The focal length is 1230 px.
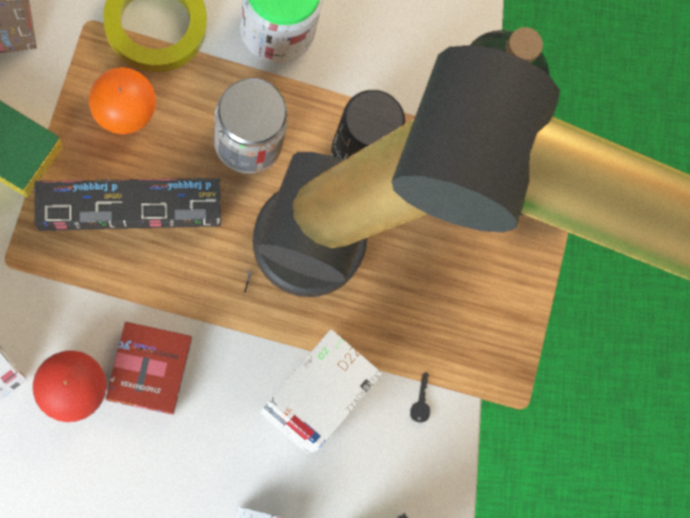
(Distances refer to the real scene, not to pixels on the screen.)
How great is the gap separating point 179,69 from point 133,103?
9.8cm

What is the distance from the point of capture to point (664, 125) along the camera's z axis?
6.881ft

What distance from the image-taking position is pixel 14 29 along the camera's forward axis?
130.0cm

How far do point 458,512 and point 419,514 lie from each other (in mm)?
43

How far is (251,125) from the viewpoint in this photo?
1256 mm

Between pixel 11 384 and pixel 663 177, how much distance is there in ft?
2.313

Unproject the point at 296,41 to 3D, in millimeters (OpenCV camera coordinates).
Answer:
(-52, -235, 1327)

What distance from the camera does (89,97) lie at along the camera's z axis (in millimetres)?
1315

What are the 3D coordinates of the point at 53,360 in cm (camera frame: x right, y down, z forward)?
(-29.2, 10.2, 124.3)

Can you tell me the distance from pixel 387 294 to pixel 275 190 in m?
0.169

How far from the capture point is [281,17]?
50.06 inches

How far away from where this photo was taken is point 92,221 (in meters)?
1.295

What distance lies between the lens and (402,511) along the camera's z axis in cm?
130.9

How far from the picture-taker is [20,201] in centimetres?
132.8
